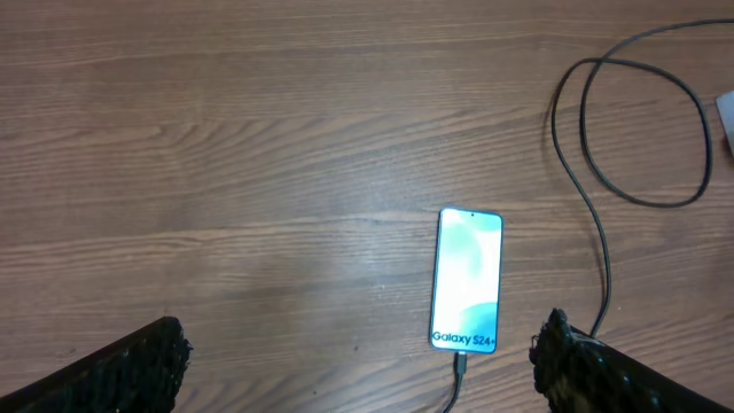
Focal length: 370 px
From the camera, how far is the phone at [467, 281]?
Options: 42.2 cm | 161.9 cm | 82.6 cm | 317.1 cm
42.2 cm
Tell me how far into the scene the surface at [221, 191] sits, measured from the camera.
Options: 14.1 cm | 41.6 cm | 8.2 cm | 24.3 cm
41.6 cm
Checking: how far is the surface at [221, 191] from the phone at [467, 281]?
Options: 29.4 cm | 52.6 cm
29.4 cm
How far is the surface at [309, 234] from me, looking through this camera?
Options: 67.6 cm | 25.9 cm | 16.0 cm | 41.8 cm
41.8 cm
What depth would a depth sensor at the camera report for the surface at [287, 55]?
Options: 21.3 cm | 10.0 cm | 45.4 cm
45.4 cm
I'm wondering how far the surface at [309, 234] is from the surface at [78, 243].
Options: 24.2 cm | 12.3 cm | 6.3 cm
24.2 cm
